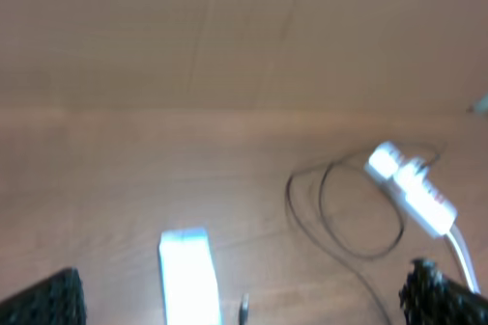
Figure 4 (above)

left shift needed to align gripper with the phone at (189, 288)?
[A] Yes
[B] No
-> A
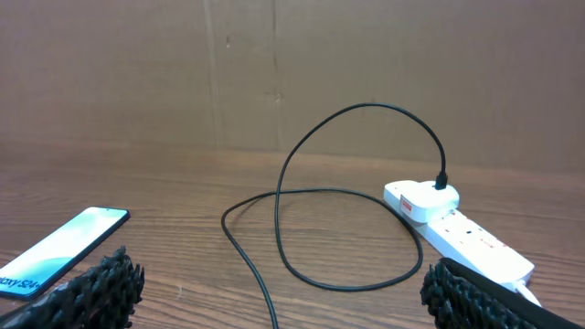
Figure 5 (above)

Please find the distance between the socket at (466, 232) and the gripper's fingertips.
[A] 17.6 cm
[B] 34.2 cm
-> B
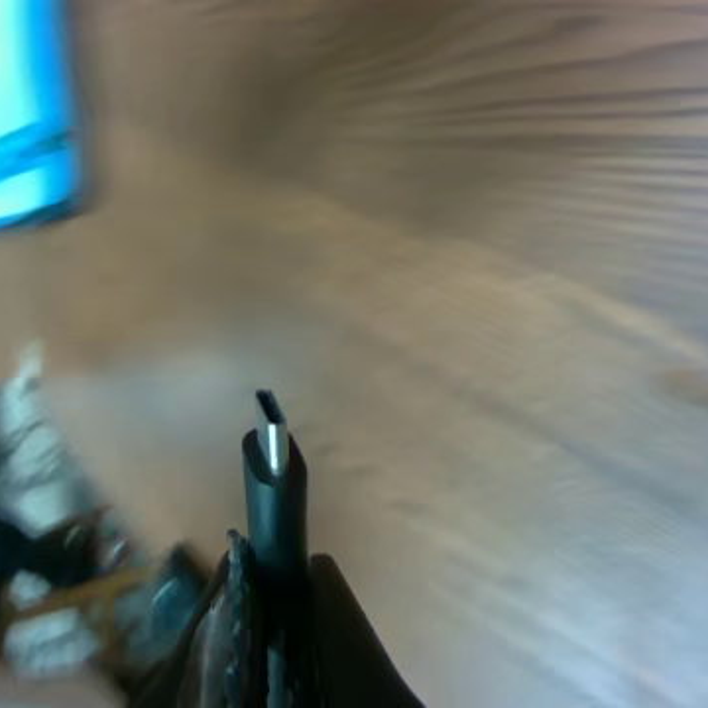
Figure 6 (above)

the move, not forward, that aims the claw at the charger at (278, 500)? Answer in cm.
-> Left by 0.2 cm, up by 1.9 cm.
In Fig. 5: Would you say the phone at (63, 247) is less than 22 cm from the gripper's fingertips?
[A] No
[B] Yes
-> A
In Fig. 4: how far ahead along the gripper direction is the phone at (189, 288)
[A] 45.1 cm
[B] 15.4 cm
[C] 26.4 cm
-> C
